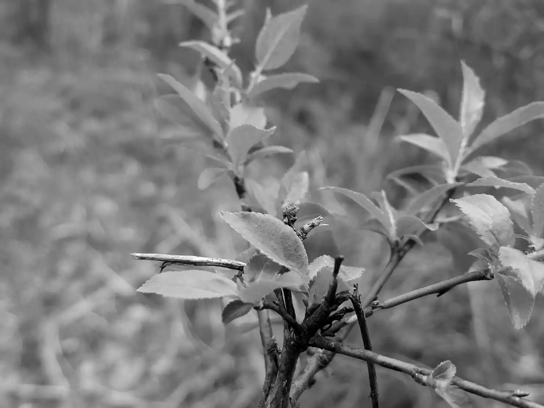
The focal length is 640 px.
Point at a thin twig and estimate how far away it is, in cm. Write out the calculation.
Position in the image: (367, 347)
Opposite edges: (354, 286), (377, 407)
Size in the image = √((377 - 354)² + (407 - 286)²) = 123 px
Actual size ≈ 4.0 cm
Distance = focal length × actual size / size in the image = 640 × 4.0 / 123 = 20.8 cm
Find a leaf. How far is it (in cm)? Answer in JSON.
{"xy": [516, 121], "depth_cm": 25.5}
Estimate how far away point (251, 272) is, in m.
0.200
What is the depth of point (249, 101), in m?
0.273
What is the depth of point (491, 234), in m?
0.203
